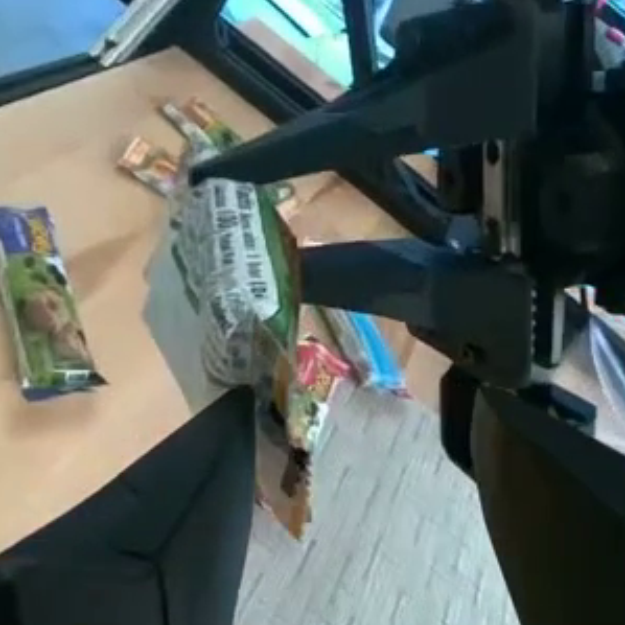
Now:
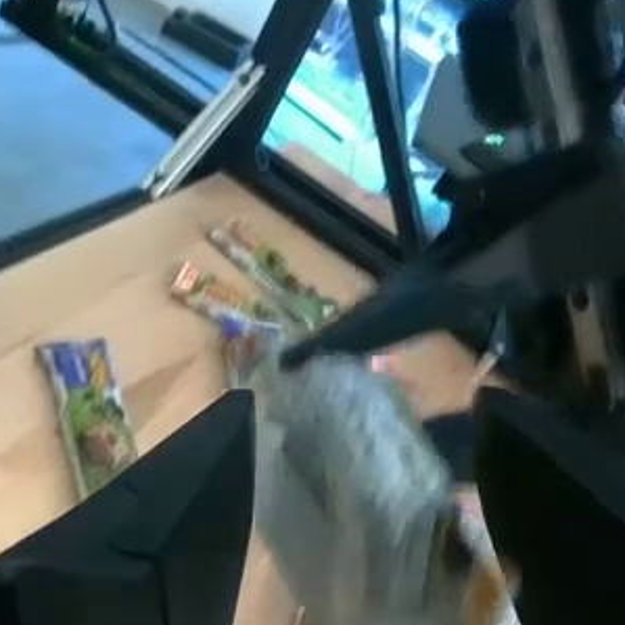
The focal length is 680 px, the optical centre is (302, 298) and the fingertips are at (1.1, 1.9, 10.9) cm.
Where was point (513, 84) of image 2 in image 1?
out of view
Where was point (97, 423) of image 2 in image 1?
[37, 289]
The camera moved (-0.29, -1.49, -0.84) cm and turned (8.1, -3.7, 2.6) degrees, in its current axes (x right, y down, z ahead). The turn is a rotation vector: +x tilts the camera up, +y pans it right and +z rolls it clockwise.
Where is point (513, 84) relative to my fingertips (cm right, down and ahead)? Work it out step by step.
In image 1: out of view, so can't triangulate
Depth by eye ≈ 18.9 cm
Right of the camera = (x − centre x) × depth ÷ focal length = (513 − 302) × 18.9 ÷ 680 = 5.9 cm
Down from the camera = (y − centre y) × depth ÷ focal length = (84 − 298) × 18.9 ÷ 680 = -5.9 cm
Offset = (right, down, depth) − fingertips = (5.9, -5.9, 18.9) − (1.1, 1.9, 10.9) = (4.8, -7.8, 8.0) cm
If I closed now, would that point be between the fingertips? no
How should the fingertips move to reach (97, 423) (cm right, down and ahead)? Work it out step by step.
In image 1: (37, 289)
Lens distortion: small
Without the rotation = (37, 289) rotated by (-8.1, 3.7, -2.6) degrees = (86, 396)
Disparity in y = 396 − 423 = -27 px
Pixels from centre = 396 − 298 = 98 px
Depth = (focal length × move down − pixels from centre × move ahead) ÷ disparity = (680 × (-1.49) − 98 × (-0.84)) ÷ (-27) = (-1013.2 − (-82.32)) ÷ (-27) = -930.88 ÷ (-27) = 34.5 cm
Right of the camera ≈ -10.5 cm
Down from the camera ≈ 6.4 cm
Offset = (right, down, depth) − fingertips = (-10.5, 6.4, 34.5) − (1.1, 1.9, 10.9) = (-11.6, 4.5, 23.6) cm
If I closed now, would that point be between the fingertips? no
